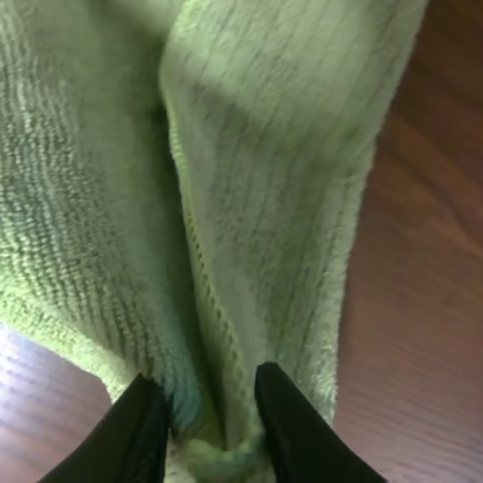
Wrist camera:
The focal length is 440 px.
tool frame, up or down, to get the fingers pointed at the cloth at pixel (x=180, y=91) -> Up.
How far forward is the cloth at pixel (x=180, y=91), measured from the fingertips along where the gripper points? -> About 67 mm.
